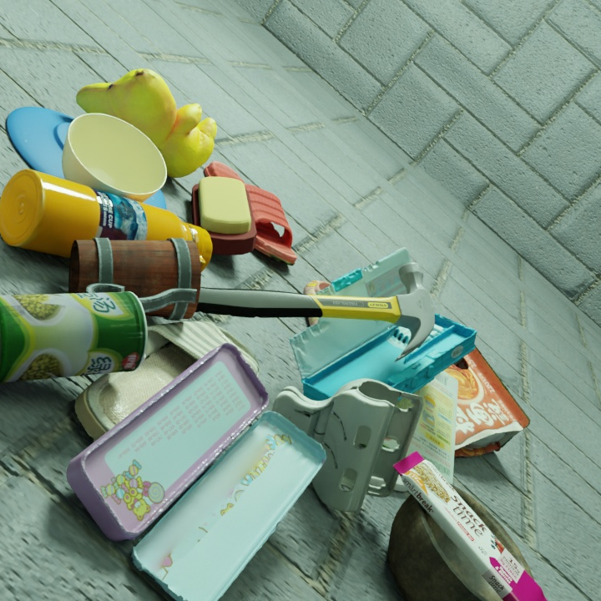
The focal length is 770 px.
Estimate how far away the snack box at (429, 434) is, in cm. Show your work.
Edge pixels: (451, 375), (444, 478)
True size across the line of sight ≈ 13.2 cm
Size in the image = √((451 − 444)² + (478 − 375)²) = 103 px
Distance = focal length × true size / size in the image = 770 × 13.2 / 103 = 98.7 cm
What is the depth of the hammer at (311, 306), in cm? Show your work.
Edge pixels: (197, 307), (423, 280)
True size across the line of sight ≈ 25.6 cm
Size in the image = √((423 − 197)² + (307 − 280)²) = 228 px
Distance = focal length × true size / size in the image = 770 × 25.6 / 228 = 86.5 cm
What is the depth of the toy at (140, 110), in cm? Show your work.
Edge pixels: (90, 84), (198, 168)
True size across the line of sight ≈ 19.0 cm
Size in the image = √((198 − 90)² + (168 − 84)²) = 137 px
Distance = focal length × true size / size in the image = 770 × 19.0 / 137 = 106.8 cm
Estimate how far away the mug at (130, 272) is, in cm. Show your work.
Edge pixels: (69, 273), (201, 280)
True size across the line of sight ≈ 12.5 cm
Size in the image = √((201 − 69)² + (280 − 273)²) = 132 px
Distance = focal length × true size / size in the image = 770 × 12.5 / 132 = 72.9 cm
